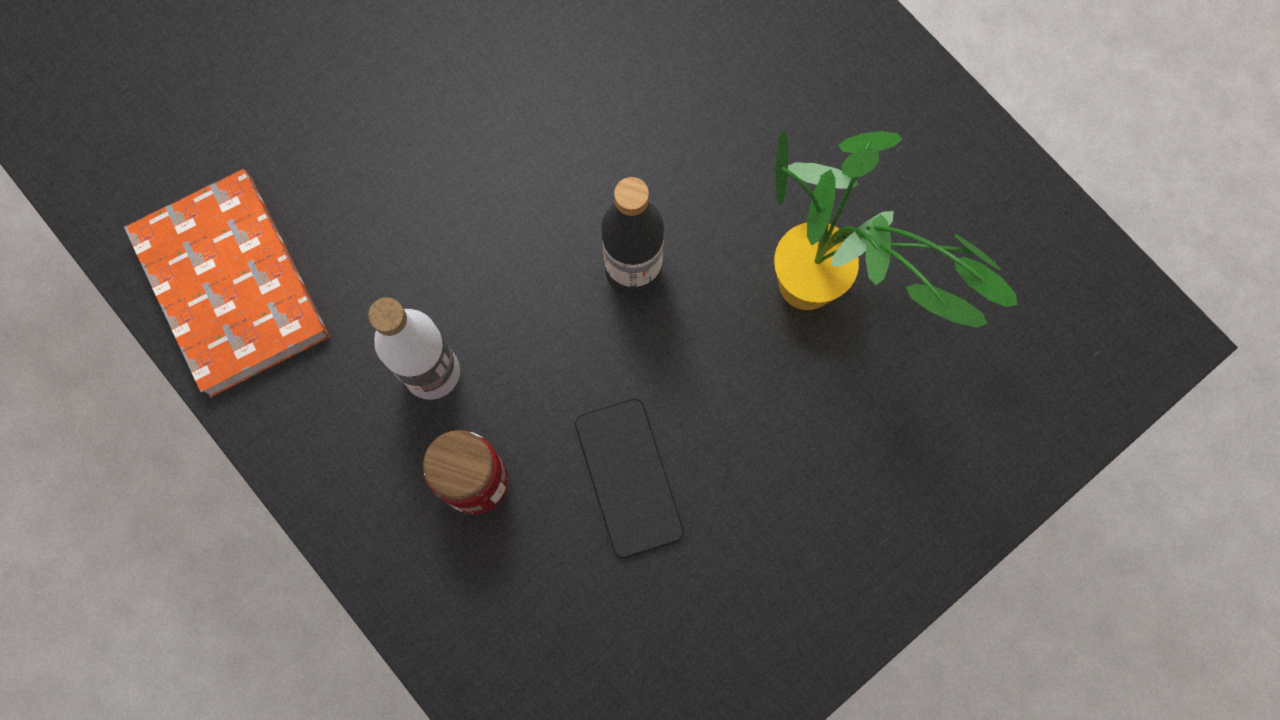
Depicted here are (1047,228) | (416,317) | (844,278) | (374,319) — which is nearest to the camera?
(374,319)

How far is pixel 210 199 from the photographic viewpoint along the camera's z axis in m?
1.30

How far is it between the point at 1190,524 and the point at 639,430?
118.6 centimetres

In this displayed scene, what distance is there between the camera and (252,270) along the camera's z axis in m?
1.28

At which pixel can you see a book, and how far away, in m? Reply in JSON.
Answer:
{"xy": [226, 283], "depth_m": 1.277}

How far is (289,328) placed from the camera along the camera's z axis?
4.154ft

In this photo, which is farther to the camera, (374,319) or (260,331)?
(260,331)

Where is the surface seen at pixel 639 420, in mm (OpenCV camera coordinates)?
(-1, 62, 1264)

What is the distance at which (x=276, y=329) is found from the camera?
1.27 metres

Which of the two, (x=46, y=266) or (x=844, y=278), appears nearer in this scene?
(x=844, y=278)

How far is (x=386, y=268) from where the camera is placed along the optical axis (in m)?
1.31

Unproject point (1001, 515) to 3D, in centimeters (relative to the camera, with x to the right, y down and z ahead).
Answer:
(36.7, 15.8, 125.0)

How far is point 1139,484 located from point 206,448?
1543 mm

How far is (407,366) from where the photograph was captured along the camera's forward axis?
3.731ft

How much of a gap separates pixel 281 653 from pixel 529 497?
0.91 m

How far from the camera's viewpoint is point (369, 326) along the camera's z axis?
1.30 metres

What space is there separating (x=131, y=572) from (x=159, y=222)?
918 millimetres

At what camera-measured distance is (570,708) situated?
120.9 centimetres
